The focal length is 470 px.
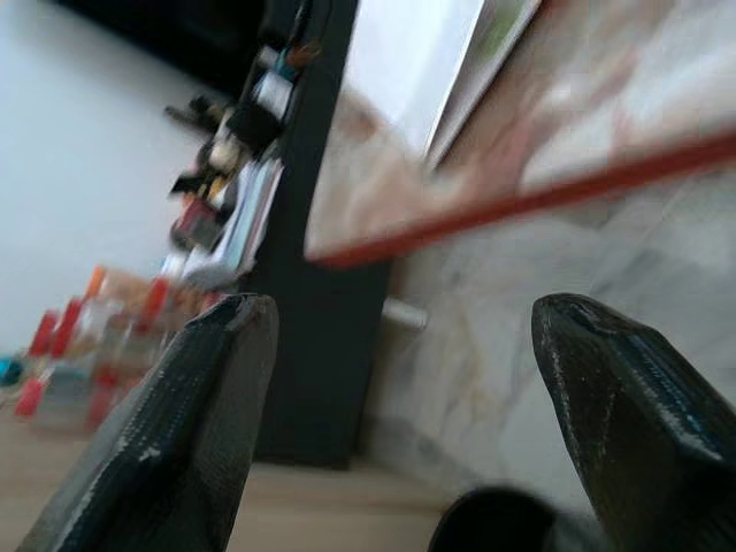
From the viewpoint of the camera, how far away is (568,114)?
0.462 feet

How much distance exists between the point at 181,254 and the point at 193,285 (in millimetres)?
126

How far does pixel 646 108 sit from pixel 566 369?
0.256ft

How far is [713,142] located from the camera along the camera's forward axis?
0.355ft

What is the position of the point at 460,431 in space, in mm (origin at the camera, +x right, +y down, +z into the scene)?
(202, 363, 1076)

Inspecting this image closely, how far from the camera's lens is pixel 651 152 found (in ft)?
0.389

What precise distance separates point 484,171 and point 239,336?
0.116 meters

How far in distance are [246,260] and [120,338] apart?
282 millimetres

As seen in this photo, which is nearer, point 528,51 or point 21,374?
point 528,51

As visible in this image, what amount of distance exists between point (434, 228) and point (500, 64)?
6.4 cm

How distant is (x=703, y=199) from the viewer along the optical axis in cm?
82.4

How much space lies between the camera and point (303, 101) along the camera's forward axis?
99.6 centimetres

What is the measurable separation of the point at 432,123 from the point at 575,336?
0.132 meters

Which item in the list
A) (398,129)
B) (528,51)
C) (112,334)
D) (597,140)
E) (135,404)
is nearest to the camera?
(135,404)

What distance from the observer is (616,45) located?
13.5 cm

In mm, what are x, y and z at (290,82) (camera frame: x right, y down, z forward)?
(-181, -422, 1035)

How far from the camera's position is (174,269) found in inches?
43.70

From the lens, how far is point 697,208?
0.826 metres

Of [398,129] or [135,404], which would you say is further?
[398,129]

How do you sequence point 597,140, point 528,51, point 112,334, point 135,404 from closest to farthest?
point 135,404, point 597,140, point 528,51, point 112,334

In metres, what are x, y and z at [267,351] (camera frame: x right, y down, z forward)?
(-0.021, 0.015, 0.093)

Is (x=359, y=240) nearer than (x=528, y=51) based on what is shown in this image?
No

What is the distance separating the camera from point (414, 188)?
0.196 m
